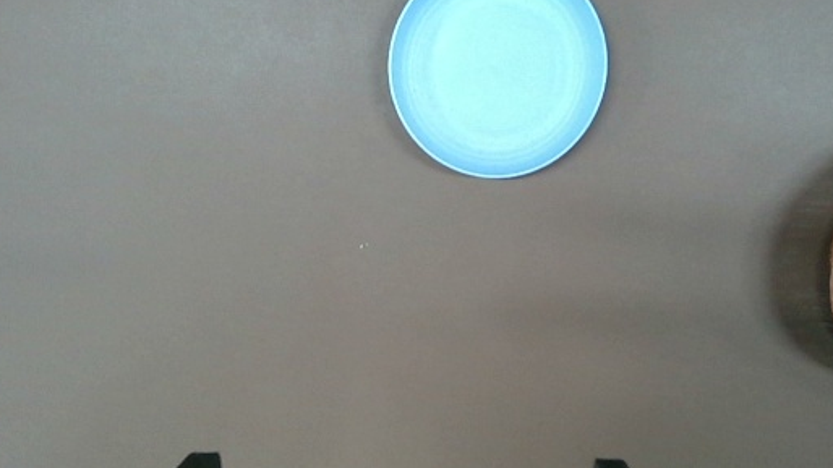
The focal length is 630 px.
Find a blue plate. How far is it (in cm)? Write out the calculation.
Location: (499, 63)
Edges: (388, 65), (610, 65)
Size in the image = 610 - 388 = 222 px
Physical size: about 20.2 cm
Distance from the camera = focal length * physical size / size in the image = 630 * 20.2 / 222 = 57.3 cm
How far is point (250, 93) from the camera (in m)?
0.604
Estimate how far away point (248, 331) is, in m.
0.662
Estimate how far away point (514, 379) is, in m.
0.667
